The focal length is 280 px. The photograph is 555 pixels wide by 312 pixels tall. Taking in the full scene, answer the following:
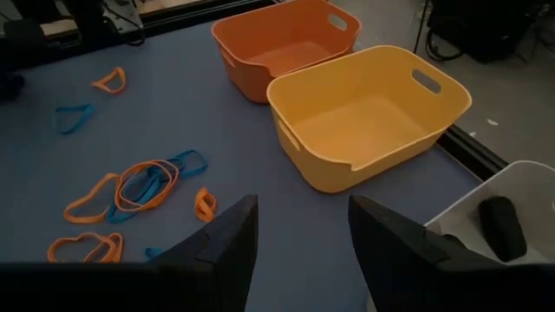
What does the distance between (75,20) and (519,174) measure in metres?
0.68

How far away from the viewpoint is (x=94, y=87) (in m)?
0.46

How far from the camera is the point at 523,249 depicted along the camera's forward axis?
0.26m

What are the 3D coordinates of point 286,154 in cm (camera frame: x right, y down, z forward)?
(0.8, -0.3, 35.9)

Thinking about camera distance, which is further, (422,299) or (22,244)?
(22,244)

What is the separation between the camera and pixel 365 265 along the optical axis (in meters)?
0.09

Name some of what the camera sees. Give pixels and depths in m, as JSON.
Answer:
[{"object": "orange basket", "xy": [286, 43], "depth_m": 0.514}, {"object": "yellow basket", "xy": [368, 113], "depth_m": 0.402}]

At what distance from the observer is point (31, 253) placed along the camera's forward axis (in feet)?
0.92

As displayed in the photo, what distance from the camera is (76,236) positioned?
0.29m

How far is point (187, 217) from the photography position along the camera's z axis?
0.31 m

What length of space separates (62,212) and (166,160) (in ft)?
0.41

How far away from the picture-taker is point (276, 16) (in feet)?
1.56

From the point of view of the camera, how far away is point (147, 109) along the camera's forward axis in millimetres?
420

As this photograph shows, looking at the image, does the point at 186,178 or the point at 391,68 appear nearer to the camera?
the point at 186,178

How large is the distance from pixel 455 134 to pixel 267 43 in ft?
1.08

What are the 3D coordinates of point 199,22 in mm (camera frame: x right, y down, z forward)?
(-172, -285, 594)

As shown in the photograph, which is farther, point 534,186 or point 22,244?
point 22,244

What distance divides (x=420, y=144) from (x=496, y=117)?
5.590ft
